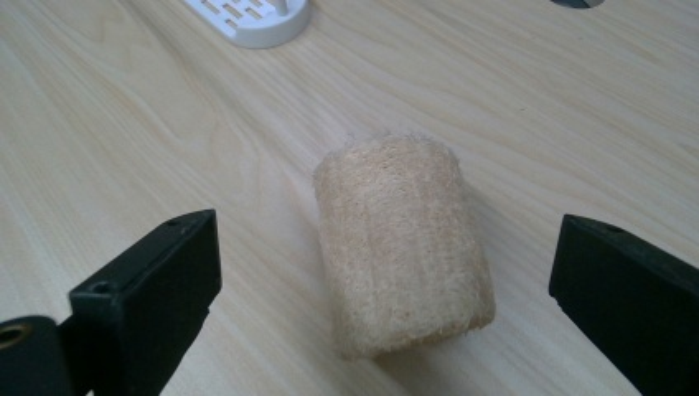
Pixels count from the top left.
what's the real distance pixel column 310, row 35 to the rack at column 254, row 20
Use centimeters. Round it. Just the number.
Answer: 4
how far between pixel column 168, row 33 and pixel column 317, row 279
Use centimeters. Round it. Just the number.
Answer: 21
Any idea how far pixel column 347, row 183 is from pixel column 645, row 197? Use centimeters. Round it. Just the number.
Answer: 17
